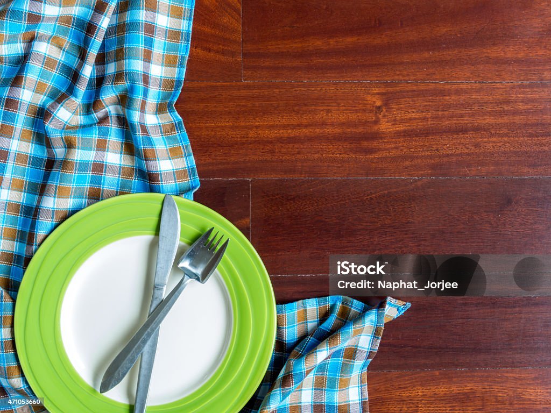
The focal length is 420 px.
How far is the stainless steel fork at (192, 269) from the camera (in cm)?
50.6
